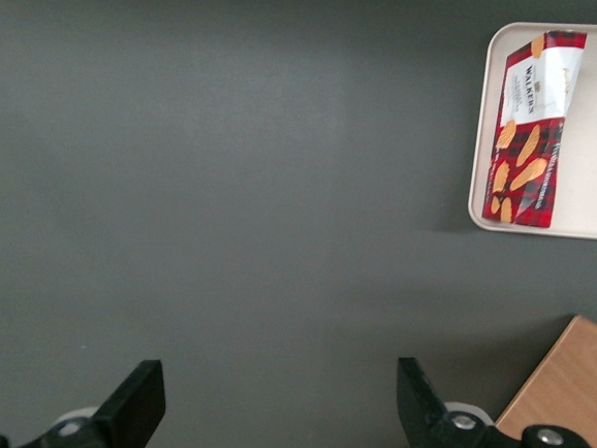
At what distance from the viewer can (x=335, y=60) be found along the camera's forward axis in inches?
21.49

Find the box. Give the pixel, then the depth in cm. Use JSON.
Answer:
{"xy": [530, 126], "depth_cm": 46.0}

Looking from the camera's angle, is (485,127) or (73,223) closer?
(485,127)

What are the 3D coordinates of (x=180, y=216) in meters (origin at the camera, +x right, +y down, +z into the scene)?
(-0.176, -0.011, 0.601)

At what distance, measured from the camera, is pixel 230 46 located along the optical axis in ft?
1.845

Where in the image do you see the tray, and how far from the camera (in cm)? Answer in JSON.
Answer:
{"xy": [593, 179], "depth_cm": 51.7}

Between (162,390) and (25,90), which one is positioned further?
(25,90)

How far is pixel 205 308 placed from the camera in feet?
2.011

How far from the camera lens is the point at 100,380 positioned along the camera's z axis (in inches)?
25.68

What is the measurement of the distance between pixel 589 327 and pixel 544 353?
74 mm

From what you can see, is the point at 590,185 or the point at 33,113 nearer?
the point at 590,185

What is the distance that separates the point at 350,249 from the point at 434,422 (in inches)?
18.47

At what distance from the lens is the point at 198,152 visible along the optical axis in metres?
0.586

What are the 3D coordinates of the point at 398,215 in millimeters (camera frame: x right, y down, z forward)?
(139, -12, 558)

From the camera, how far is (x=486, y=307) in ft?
1.824

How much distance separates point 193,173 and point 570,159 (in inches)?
20.33

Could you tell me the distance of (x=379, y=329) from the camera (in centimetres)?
58.0

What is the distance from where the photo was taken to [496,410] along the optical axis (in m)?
0.570

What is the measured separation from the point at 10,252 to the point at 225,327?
36.9 cm
